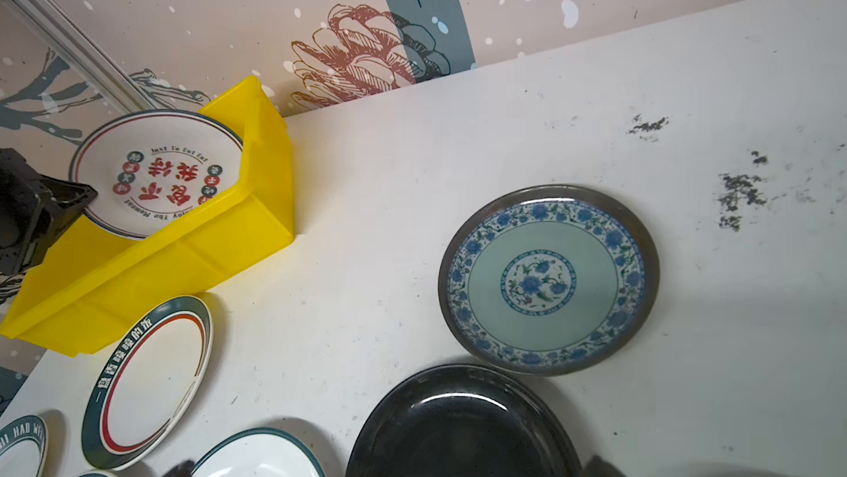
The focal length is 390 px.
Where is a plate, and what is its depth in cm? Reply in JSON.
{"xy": [548, 279], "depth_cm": 29.5}
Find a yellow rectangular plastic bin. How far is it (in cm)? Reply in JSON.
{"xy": [101, 279], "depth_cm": 43.5}
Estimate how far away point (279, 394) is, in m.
0.353
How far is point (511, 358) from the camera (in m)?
0.270
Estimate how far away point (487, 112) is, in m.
0.434
